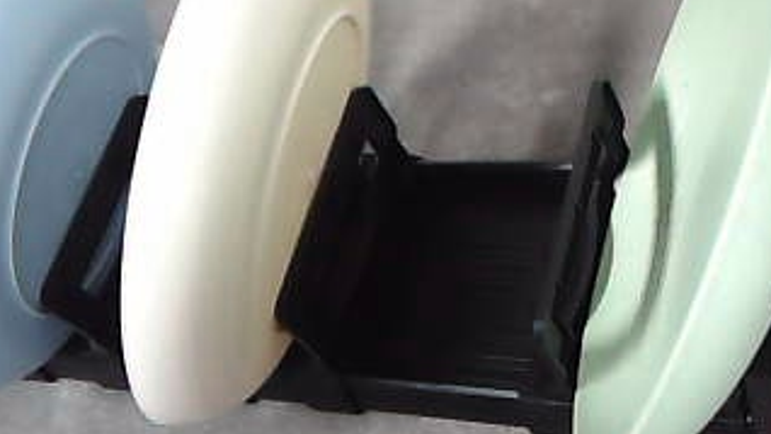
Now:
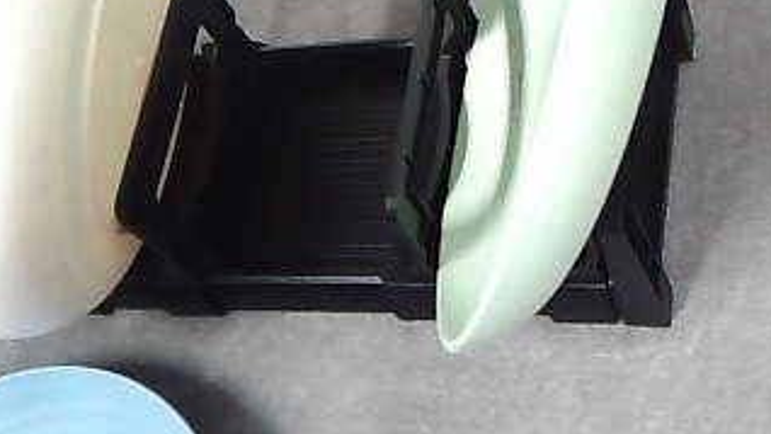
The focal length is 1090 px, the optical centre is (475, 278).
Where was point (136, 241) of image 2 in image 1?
[289, 338]
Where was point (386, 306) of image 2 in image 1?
[520, 420]
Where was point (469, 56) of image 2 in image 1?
[618, 184]
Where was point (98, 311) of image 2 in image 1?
[246, 402]
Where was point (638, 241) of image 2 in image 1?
out of view
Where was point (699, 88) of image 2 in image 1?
out of view
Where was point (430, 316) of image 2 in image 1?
out of view
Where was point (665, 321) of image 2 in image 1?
out of view
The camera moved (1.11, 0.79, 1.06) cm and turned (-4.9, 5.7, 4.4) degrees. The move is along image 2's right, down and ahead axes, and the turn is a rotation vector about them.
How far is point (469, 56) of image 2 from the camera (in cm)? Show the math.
Match in image 1: (618, 184)
Lens distortion: small
With the camera's turn undone = (618, 184) rotated by (4.9, -5.7, -4.4) degrees = (499, 84)
Parallax in x = 499 − 469 = 30 px
Pixels from centre = 499 − 475 = 24 px
Depth = (focal length × move right − pixels from centre × move ahead) / parallax = (1090 × 1.11 − 24 × 1.06) / 30 = (1209.9 − 25.44) / 30 = 1184.46 / 30 = 39.5 cm
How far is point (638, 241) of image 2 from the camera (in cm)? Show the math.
Match in image 1: out of view, so can't triangulate
Depth by eye ≈ 32.2 cm
